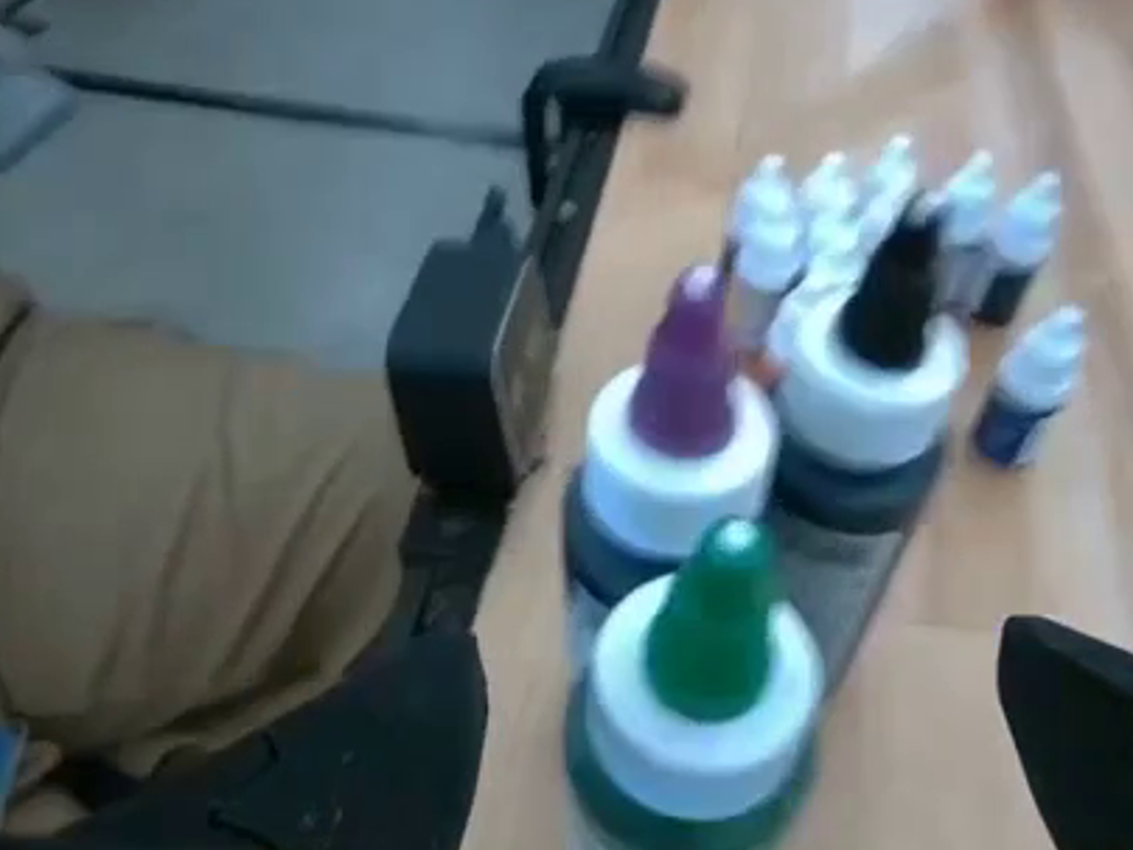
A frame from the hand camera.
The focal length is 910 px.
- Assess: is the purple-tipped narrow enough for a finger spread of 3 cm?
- yes
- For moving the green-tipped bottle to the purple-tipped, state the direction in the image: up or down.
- up
